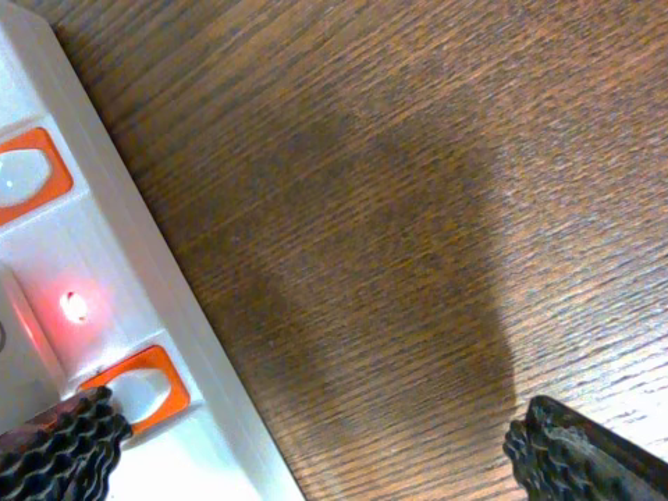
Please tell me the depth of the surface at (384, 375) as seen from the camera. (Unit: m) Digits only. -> 0.113
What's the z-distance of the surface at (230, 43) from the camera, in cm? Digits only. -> 10.9
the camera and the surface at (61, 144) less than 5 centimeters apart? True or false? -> false
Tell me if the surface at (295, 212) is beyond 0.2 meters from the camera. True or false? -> false
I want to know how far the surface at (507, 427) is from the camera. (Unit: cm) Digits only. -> 10.8
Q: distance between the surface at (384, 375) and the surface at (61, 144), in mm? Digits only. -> 91
